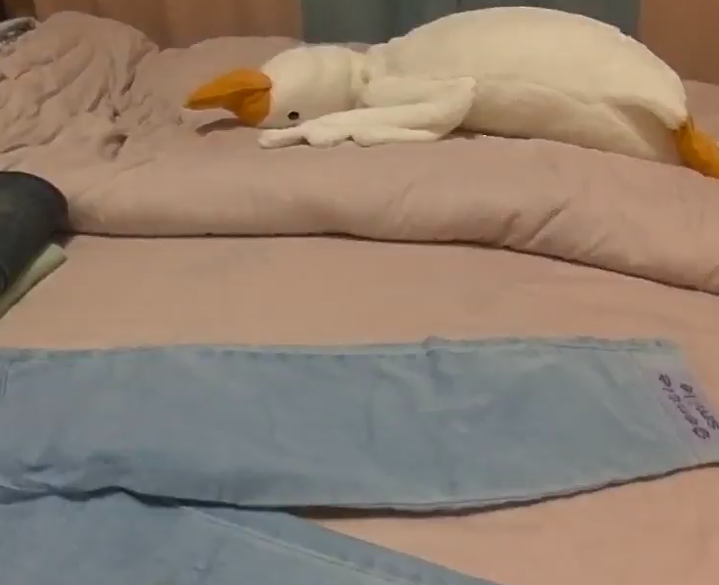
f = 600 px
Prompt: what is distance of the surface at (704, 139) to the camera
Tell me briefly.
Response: The camera is 0.681m from the surface at (704, 139).

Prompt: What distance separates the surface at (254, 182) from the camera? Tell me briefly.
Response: Roughly 0.666m from the viewpoint.

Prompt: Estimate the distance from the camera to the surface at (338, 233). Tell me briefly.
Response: 0.661m from the camera.

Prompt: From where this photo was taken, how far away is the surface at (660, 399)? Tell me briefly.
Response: The camera is 0.417m from the surface at (660, 399).

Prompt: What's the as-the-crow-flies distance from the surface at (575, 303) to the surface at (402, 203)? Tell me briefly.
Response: My estimate is 0.205m.

